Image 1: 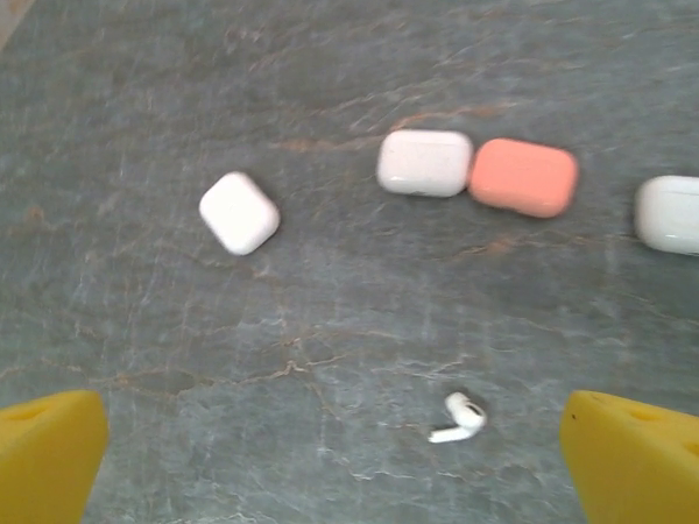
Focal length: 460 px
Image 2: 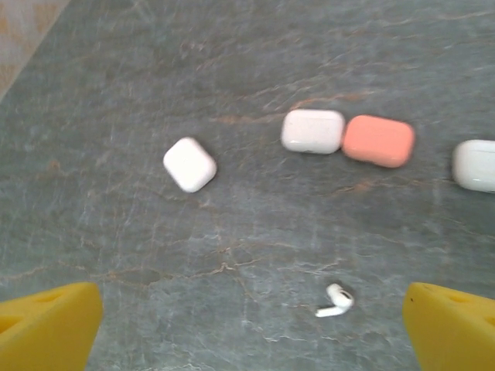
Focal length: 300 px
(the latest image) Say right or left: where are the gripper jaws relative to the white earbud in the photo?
left
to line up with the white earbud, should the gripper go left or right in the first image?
right
